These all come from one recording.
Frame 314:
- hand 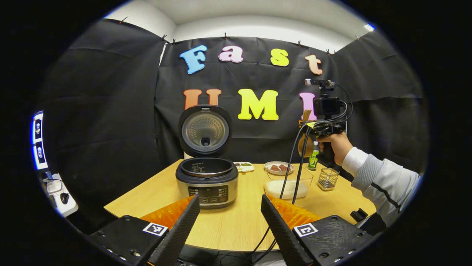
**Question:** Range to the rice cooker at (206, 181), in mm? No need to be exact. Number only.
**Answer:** 349

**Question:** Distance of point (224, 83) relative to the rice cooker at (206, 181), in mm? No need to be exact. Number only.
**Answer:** 920

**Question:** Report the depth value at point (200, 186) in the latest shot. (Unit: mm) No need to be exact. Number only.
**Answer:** 339

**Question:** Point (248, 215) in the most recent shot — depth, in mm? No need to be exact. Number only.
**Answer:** 346

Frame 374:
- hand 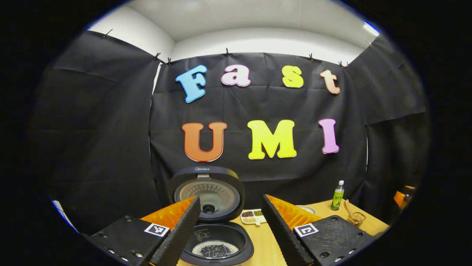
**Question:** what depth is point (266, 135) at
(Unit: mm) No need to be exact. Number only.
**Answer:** 875

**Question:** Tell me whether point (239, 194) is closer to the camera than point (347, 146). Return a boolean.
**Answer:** True

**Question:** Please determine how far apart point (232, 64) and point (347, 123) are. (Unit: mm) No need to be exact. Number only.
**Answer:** 1068

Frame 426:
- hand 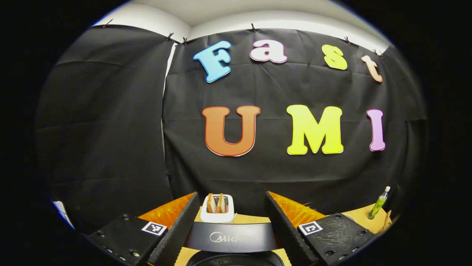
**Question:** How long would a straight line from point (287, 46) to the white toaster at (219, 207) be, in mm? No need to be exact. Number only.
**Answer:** 1009

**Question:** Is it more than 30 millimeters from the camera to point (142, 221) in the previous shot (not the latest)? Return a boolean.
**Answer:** True

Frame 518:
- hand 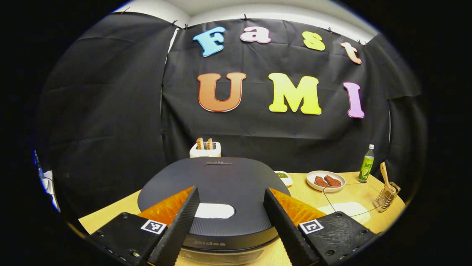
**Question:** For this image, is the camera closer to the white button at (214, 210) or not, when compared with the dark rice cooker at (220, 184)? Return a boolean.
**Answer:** True

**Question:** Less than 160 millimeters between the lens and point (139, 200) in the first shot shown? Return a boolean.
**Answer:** False

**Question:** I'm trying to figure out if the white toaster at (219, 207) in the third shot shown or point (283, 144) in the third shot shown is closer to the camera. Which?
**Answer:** white toaster at (219, 207) in the third shot shown

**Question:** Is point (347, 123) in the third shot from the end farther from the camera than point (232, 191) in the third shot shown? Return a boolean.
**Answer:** True

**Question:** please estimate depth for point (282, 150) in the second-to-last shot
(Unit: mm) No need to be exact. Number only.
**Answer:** 639

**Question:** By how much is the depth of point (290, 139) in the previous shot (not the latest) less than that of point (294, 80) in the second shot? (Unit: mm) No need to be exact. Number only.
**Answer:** 253

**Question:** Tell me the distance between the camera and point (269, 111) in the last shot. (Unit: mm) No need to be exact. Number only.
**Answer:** 756

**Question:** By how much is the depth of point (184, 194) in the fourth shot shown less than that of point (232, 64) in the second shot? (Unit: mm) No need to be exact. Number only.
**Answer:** 804

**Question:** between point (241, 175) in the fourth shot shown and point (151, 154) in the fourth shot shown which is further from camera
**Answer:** point (151, 154) in the fourth shot shown

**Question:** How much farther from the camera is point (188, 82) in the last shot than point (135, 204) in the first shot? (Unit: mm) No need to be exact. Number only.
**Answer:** 475

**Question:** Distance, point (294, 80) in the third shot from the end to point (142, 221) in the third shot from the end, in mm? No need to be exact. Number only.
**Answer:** 1124

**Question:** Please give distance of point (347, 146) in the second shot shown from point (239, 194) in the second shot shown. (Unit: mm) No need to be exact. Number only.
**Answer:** 977

